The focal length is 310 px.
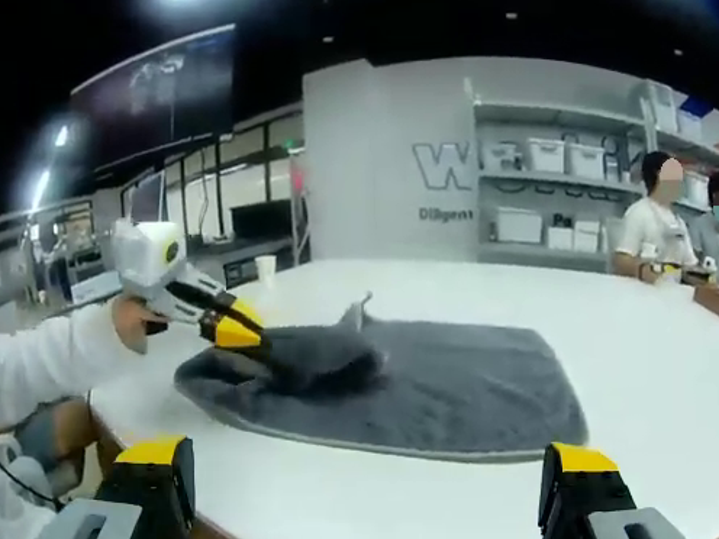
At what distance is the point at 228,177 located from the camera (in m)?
4.14

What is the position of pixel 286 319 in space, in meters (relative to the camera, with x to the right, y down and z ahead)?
(-0.158, 0.106, 0.642)

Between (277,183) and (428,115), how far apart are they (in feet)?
6.91

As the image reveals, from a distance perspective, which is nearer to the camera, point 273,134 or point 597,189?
point 597,189

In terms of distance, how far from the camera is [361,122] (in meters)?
2.81

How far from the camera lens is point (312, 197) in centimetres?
308.3

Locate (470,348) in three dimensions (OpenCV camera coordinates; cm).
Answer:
(17.4, 12.0, 44.5)

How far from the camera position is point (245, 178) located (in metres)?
4.02

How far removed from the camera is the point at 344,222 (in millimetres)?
3056

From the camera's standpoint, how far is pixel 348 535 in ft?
0.52

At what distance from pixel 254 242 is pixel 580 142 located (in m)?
3.29

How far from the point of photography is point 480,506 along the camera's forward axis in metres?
0.17

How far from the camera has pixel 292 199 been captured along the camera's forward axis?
2932 millimetres

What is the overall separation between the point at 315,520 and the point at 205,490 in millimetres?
107

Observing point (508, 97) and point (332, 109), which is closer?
point (508, 97)

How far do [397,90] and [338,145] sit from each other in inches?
33.44

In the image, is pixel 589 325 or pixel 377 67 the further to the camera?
pixel 377 67

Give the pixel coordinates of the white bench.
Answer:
(689, 380)
